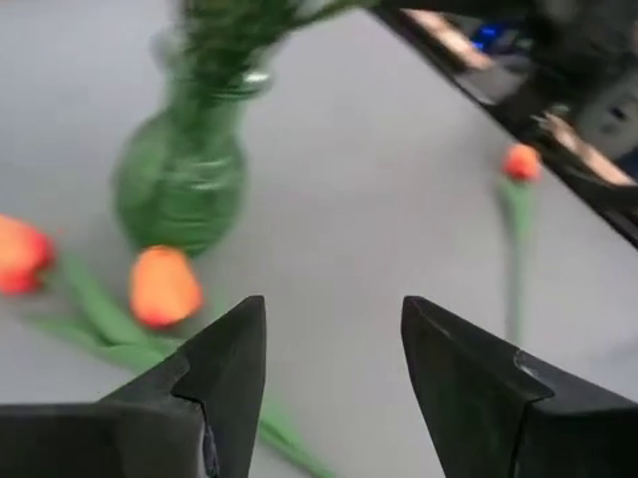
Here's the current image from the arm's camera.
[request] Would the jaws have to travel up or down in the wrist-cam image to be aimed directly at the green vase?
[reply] up
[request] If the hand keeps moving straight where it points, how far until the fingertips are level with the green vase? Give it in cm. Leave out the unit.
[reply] 11.7
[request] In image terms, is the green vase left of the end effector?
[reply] Yes
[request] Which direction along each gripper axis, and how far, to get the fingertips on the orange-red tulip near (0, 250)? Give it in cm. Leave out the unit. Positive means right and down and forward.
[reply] -15.9, 2.1, 10.4
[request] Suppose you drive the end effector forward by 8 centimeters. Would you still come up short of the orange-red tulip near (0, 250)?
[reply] Yes
